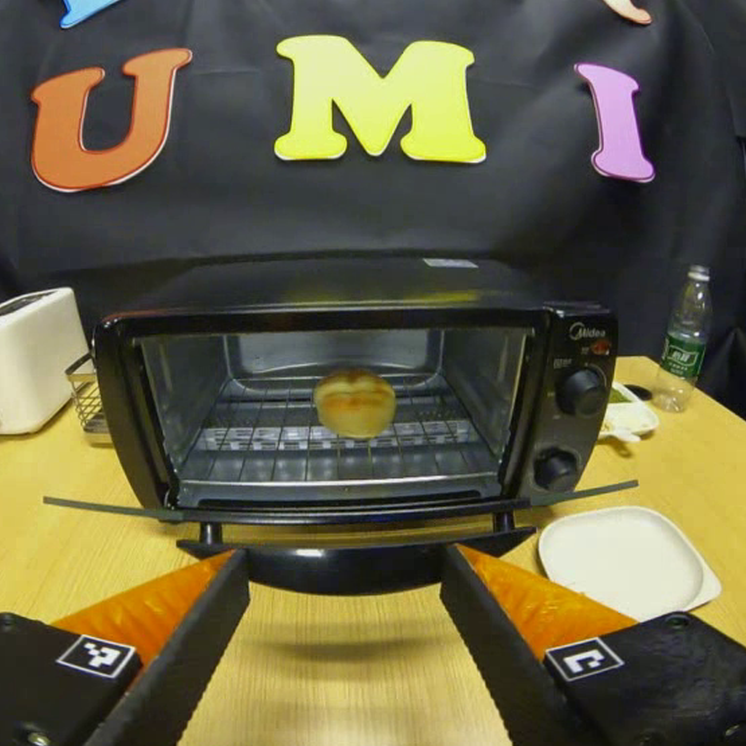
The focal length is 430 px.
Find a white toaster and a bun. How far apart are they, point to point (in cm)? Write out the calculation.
White toaster: at (16, 347), depth: about 36.6 cm
Bun: at (351, 397), depth: about 32.2 cm
Offset in the image plane: about 37.4 cm
Depth offset = 36.6 - 32.2 = 4.4 cm
Total distance = sqrt(offset in the image plane^2 + depth offset^2) = sqrt(37.4^2 + 4.4^2) = 37.7 cm
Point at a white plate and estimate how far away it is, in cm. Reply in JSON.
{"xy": [620, 555], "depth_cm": 24.9}
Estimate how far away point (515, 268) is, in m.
0.639
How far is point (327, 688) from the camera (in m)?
0.175
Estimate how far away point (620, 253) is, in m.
0.642
